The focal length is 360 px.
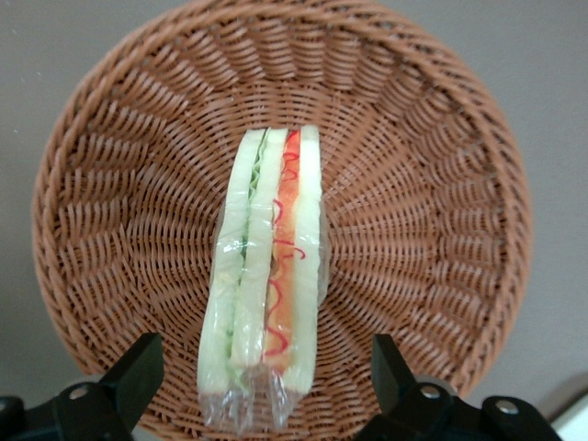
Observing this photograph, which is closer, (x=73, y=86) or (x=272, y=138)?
(x=272, y=138)

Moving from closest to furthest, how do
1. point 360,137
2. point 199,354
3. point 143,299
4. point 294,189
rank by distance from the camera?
point 199,354 < point 294,189 < point 360,137 < point 143,299

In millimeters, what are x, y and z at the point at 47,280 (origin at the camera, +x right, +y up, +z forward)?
(-152, -34, 215)

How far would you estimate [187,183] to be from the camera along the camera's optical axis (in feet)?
0.794

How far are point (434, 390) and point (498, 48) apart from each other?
237mm

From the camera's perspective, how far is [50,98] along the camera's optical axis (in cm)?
24.7

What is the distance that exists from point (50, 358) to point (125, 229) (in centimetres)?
13.3

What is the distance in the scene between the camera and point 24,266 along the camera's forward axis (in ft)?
0.883

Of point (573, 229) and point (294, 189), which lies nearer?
point (294, 189)

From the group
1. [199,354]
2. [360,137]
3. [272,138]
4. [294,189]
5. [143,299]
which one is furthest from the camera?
[143,299]

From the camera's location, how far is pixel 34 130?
0.251 metres

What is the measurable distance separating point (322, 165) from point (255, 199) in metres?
0.070

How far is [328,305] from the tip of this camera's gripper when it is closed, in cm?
10.5

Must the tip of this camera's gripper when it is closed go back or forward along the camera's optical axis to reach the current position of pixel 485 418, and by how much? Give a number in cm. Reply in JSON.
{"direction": "back", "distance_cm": 6.8}

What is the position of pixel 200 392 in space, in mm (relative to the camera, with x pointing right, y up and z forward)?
(-39, -68, 143)

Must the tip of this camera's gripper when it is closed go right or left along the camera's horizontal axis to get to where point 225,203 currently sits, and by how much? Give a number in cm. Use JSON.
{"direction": "left", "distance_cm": 2.5}

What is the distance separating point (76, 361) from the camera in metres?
0.223

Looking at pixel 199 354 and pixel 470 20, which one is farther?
pixel 470 20

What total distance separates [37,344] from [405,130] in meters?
0.322

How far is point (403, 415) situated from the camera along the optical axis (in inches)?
3.65

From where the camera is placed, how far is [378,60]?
198 mm

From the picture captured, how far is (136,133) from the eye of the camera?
0.740ft

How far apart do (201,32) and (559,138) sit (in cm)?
24.8

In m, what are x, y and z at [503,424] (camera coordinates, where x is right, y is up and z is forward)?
(0.052, -0.050, 0.090)

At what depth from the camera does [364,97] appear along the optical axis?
9.06 inches

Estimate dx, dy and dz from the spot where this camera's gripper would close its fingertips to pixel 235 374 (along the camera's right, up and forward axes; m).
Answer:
(-0.012, -0.008, -0.020)
